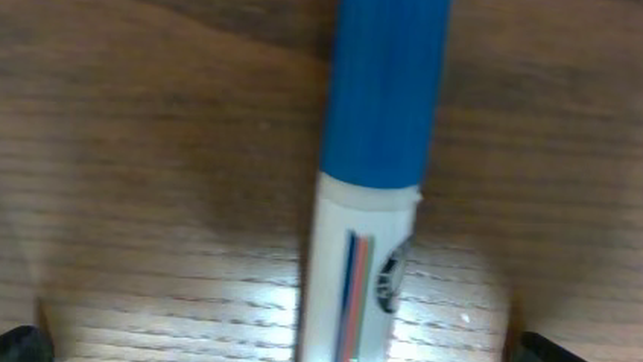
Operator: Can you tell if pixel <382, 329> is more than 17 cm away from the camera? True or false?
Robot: false
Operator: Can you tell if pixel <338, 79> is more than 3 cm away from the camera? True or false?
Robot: true
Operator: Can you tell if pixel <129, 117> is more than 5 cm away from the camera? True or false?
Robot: true
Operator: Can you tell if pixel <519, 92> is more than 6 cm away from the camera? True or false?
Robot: true
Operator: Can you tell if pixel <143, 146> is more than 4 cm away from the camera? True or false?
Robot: true
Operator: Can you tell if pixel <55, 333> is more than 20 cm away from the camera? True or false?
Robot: false
